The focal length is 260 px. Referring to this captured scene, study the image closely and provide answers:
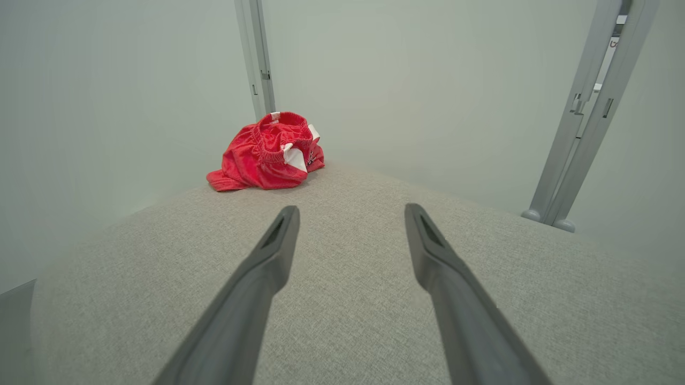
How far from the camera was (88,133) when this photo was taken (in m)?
0.677

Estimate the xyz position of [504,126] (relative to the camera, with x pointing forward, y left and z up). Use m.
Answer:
(0.590, -0.365, 0.146)

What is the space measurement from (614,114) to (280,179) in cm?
61.2

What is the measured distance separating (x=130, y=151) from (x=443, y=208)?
867 mm

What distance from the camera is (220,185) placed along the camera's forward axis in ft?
1.483

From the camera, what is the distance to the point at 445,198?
1.358 feet

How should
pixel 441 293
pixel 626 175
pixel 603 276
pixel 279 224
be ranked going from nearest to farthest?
pixel 441 293, pixel 279 224, pixel 603 276, pixel 626 175

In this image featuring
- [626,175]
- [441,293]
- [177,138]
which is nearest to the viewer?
[441,293]

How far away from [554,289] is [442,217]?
143 mm

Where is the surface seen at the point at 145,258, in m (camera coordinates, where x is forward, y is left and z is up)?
(0.315, 0.238, -0.082)

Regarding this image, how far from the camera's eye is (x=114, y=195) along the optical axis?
2.490 ft

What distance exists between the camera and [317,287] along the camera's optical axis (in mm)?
258

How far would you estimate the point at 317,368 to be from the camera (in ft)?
0.638

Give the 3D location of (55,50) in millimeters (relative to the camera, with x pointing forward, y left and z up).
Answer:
(585, 681, 334)

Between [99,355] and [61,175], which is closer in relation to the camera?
[99,355]

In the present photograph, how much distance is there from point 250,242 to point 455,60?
0.594m

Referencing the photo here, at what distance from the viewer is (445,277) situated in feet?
0.244

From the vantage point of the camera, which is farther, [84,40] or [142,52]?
[142,52]

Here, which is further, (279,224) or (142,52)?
(142,52)

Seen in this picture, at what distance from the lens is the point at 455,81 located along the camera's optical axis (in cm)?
62.4

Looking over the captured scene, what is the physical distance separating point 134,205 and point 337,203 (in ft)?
2.474

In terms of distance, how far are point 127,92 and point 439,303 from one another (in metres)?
0.948

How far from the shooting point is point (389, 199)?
40.6 cm
